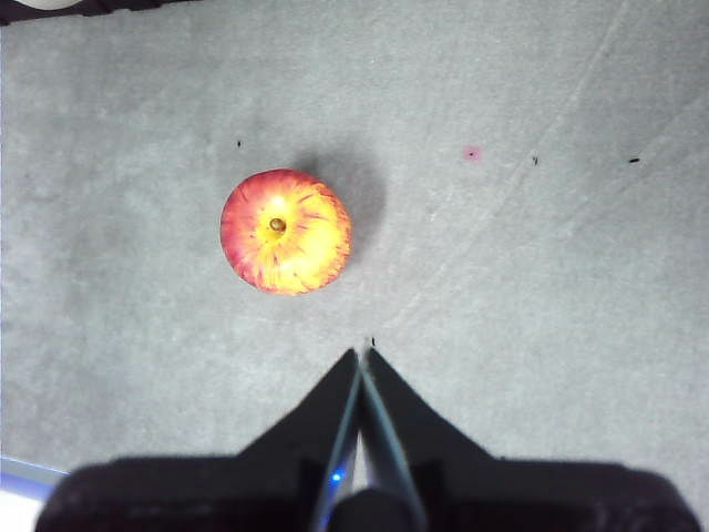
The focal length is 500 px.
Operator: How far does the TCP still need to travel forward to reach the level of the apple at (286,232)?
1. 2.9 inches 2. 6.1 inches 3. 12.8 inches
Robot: 2
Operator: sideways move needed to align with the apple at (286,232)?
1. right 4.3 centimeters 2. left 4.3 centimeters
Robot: 2
